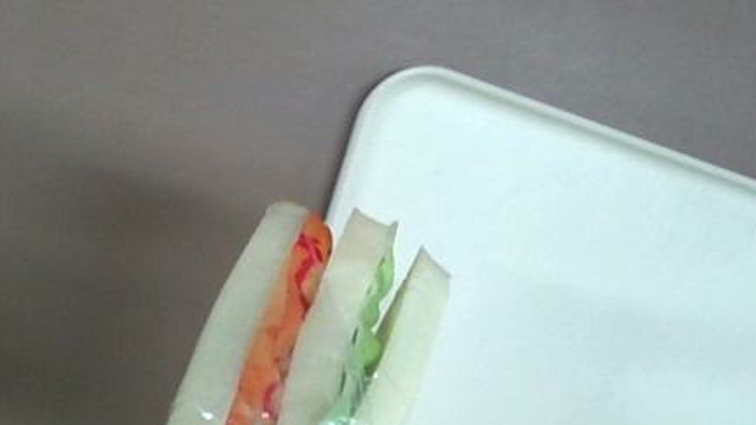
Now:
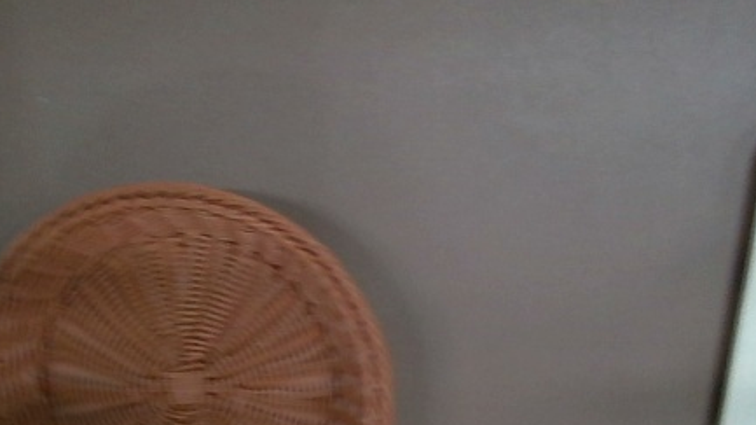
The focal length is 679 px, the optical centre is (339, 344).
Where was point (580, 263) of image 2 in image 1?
[102, 196]
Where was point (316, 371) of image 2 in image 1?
out of view
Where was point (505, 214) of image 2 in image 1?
[0, 97]
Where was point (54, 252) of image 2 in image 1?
out of view
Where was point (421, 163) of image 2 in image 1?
out of view
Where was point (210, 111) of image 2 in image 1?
out of view
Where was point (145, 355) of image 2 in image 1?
out of view
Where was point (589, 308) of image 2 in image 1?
[108, 261]
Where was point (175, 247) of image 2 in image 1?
out of view
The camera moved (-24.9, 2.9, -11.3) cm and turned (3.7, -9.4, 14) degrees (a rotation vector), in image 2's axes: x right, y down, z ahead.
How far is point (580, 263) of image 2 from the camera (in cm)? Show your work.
Match in image 1: (102, 196)
Lens distortion: small
Corrected for the turn = (102, 196) rotated by (-3.7, 9.4, -14) degrees = (200, 292)
Disparity in x = 200 - 580 = -380 px
Pixels from centre = 200 - 339 = -139 px
Depth = (focal length · move right - pixels from centre · move ahead) / disparity = (679 · (-24.9) - (-139) · (-11.3)) / (-380) = (-16907.1 - 1570.7) / (-380) = -18477.8 / (-380) = 48.6 cm
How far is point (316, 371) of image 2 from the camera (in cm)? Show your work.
Match in image 1: out of view, so can't triangulate
Depth ≈ 49.3 cm
